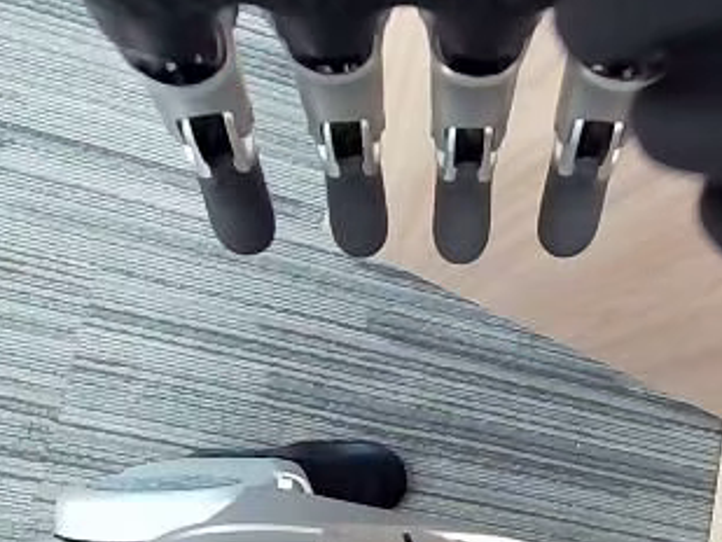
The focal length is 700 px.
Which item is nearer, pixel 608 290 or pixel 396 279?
pixel 608 290

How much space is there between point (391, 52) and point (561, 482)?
0.444 metres

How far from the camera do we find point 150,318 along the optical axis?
0.618 m

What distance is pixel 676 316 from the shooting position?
0.427m

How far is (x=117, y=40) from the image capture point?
98 mm

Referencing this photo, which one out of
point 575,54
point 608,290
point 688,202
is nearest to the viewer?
point 575,54

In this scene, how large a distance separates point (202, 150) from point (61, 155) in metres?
0.551

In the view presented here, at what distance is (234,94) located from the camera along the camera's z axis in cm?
13.2

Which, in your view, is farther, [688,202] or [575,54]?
[688,202]

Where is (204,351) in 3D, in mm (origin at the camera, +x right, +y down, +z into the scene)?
(-131, 70, 615)

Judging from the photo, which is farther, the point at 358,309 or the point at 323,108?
the point at 358,309

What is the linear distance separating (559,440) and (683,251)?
12.90 inches

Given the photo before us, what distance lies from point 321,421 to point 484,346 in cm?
16.4

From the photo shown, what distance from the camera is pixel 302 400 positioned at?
613 mm

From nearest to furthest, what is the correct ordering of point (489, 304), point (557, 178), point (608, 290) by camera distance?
point (557, 178), point (608, 290), point (489, 304)

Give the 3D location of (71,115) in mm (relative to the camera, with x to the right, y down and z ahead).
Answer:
(-238, -126, 653)

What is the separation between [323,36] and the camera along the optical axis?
0.347 ft

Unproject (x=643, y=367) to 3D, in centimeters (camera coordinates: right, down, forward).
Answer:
(23.3, 7.8, 55.5)

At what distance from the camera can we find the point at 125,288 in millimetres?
622

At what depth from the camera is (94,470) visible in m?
0.581

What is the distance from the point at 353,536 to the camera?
0.116 meters

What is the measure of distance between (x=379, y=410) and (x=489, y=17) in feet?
1.820

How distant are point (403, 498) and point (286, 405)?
130 millimetres
